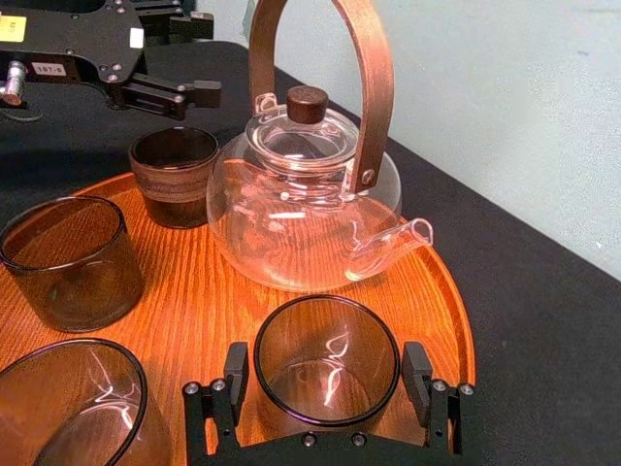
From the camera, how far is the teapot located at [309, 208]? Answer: ~0.229 metres.
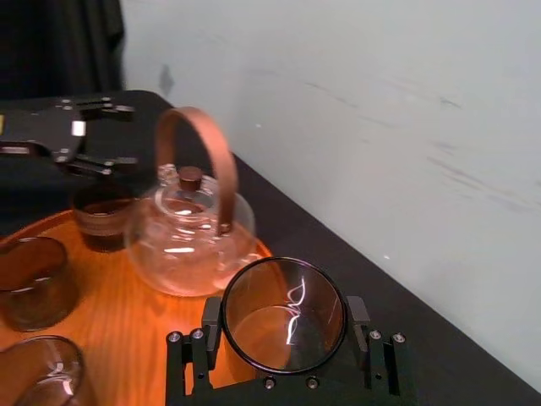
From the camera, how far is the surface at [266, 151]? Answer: ~0.566 metres.
